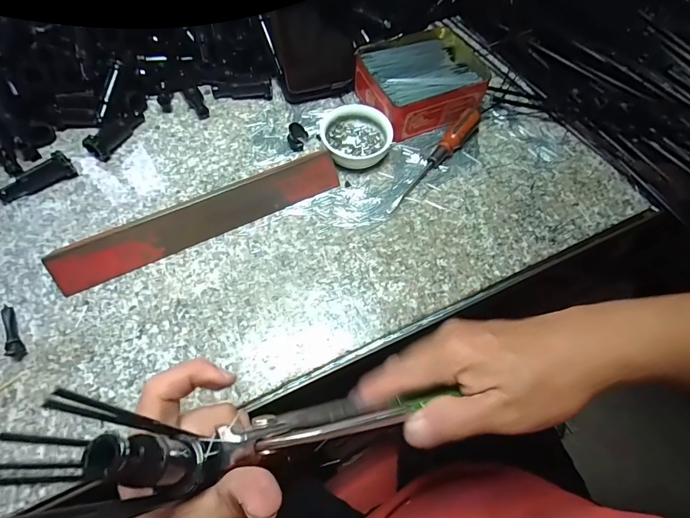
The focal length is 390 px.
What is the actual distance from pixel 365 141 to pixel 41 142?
33.0 cm

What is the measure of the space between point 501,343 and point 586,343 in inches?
2.10

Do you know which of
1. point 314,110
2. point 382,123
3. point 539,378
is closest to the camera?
point 539,378

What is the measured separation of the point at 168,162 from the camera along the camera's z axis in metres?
0.41

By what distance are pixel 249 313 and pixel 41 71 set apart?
0.34 meters

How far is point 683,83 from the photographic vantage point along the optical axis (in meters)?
0.43

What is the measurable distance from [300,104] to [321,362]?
11.69 inches

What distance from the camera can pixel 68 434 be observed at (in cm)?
28.2

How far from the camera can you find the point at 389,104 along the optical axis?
40.0 cm

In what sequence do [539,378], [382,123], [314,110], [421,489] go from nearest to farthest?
[539,378] < [421,489] < [382,123] < [314,110]

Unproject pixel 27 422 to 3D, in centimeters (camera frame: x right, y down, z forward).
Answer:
(-23.0, 11.9, 28.5)

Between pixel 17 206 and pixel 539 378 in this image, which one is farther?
pixel 17 206

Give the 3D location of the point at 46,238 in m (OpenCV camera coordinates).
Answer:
(-0.272, -0.019, 0.359)

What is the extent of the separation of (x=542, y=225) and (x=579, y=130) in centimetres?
15.5

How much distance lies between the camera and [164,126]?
42.9 cm

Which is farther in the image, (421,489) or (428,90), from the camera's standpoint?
(428,90)

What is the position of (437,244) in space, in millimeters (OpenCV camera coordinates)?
(88, -14, 373)

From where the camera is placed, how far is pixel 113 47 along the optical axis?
16.32 inches

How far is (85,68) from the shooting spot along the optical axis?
1.313ft

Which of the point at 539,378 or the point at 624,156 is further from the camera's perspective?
the point at 624,156

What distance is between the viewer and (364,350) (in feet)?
1.06

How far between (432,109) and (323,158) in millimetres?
131

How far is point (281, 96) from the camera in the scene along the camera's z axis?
45.7 cm
